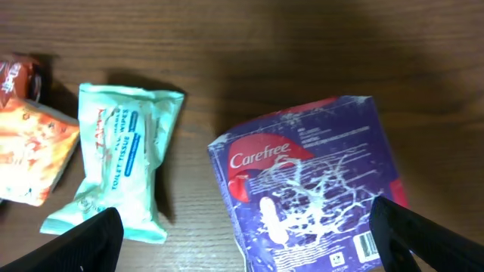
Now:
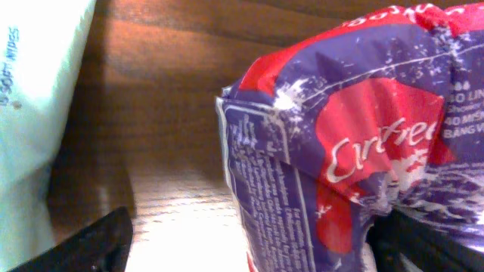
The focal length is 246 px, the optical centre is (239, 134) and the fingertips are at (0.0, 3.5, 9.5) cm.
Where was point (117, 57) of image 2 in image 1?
[186, 125]
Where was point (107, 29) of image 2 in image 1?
[183, 114]
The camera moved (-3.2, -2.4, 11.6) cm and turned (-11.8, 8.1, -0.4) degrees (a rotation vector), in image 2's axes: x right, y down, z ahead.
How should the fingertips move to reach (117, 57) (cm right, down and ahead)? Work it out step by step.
Match in image 1: (186, 125)
Lens distortion: small
Without the rotation = (186, 125) rotated by (11.8, -8.1, 0.4) degrees = (146, 71)
Parallax in x = 146 − 117 = 29 px
Pixels from centre = 146 − 239 = -93 px
Depth = (focal length × move right − pixels from centre × move ahead) ÷ parallax = (246 × (-3.2) − (-93) × 11.6) ÷ 29 = (-787.2 − (-1078.8)) ÷ 29 = 291.6 ÷ 29 = 10.1 cm
Right of the camera = (x − centre x) × depth ÷ focal length = (117 − 239) × 10.1 ÷ 246 = -5.0 cm
Down from the camera = (y − centre y) × depth ÷ focal length = (57 − 134) × 10.1 ÷ 246 = -3.2 cm
From the fingertips = (right, down, depth) − fingertips = (-5.0, -3.2, 10.1) − (0.0, 3.5, 9.5) = (-5.0, -6.7, 0.6) cm
Between the fingers? no
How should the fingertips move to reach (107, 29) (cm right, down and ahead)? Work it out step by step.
Match in image 1: (183, 114)
Lens distortion: small
Without the rotation = (183, 114) rotated by (11.8, -8.1, 0.4) degrees = (142, 59)
Parallax in x = 142 − 107 = 35 px
Pixels from centre = 142 − 239 = -97 px
Depth = (focal length × move right − pixels from centre × move ahead) ÷ parallax = (246 × (-3.2) − (-97) × 11.6) ÷ 35 = (-787.2 − (-1125.2)) ÷ 35 = 338 ÷ 35 = 9.7 cm
Right of the camera = (x − centre x) × depth ÷ focal length = (107 − 239) × 9.7 ÷ 246 = -5.2 cm
Down from the camera = (y − centre y) × depth ÷ focal length = (29 − 134) × 9.7 ÷ 246 = -4.1 cm
From the fingertips = (right, down, depth) − fingertips = (-5.2, -4.1, 9.7) − (0.0, 3.5, 9.5) = (-5.2, -7.6, 0.2) cm
Between the fingers? no
